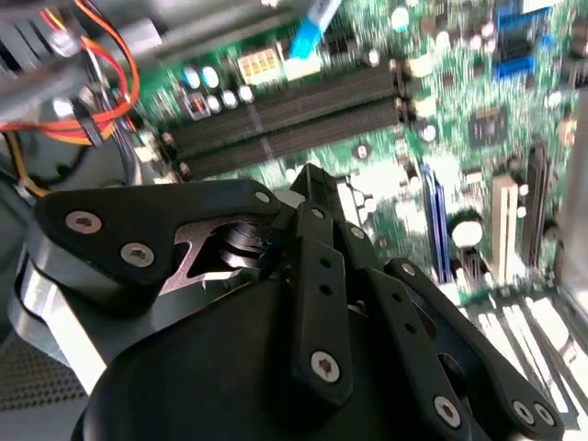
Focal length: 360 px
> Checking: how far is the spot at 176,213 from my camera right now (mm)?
89 mm.
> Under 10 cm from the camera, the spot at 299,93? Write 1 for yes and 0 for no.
0
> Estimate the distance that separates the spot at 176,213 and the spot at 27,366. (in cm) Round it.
Close to 16 cm.
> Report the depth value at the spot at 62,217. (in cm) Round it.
I'd estimate 7 cm.
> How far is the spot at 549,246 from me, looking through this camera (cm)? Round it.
Close to 26 cm.
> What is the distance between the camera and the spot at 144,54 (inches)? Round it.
About 7 in.
